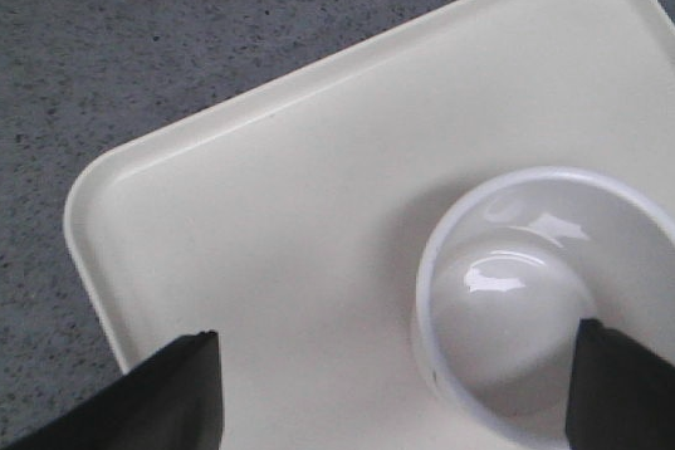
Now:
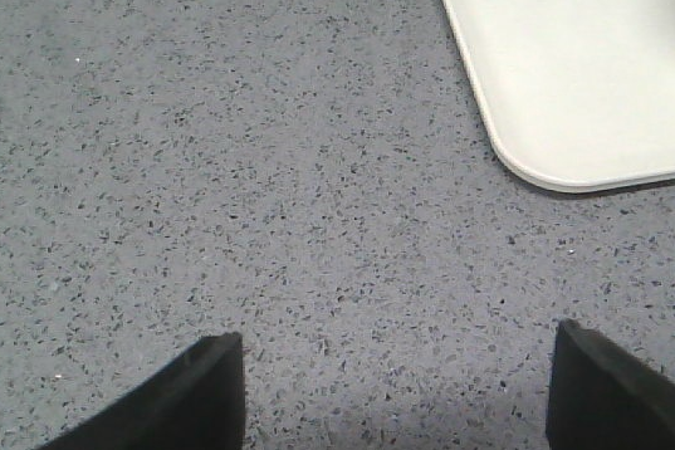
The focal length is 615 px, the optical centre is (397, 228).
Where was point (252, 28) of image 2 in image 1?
out of view
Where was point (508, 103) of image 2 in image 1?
out of view
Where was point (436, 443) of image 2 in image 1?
out of view
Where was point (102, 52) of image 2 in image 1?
out of view
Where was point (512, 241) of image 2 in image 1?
out of view
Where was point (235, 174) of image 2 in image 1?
out of view
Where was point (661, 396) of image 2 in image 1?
on the gripper
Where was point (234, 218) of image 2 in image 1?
out of view
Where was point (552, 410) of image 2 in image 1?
on the gripper
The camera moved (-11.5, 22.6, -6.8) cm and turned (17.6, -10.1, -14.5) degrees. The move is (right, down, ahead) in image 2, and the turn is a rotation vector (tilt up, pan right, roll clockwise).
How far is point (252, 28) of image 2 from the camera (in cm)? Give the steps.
Match in image 1: out of view, so can't triangulate
Estimated depth ~ 32.4 cm
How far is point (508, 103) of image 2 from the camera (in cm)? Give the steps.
Match in image 1: out of view, so can't triangulate
Estimated depth ~ 29.0 cm
